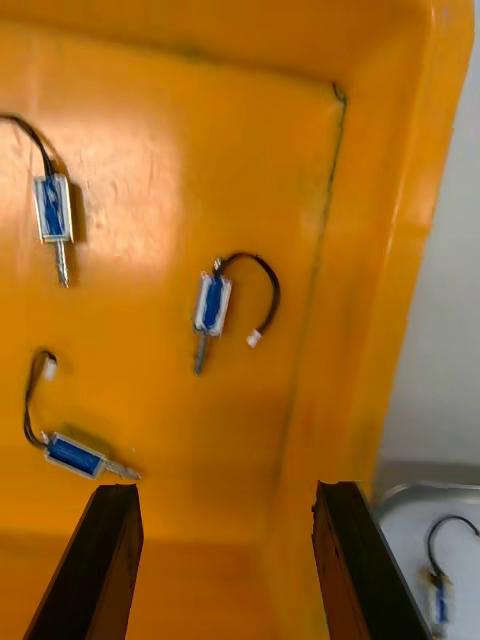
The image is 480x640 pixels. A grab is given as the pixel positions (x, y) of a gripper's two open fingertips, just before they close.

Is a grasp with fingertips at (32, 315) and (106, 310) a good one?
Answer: No

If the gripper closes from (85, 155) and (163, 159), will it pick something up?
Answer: No

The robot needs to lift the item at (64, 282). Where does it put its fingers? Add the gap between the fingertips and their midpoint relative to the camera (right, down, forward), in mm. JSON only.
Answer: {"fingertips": [[20, 215], [98, 212]], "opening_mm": 38, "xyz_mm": [-85, -48, 195]}

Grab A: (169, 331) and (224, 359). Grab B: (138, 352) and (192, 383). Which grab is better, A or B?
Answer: A

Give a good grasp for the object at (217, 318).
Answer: [[172, 302], [242, 319]]

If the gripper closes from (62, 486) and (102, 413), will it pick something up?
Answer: Yes

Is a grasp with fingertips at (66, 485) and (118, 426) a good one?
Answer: Yes

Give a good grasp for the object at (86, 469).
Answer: [[67, 478], [96, 421]]

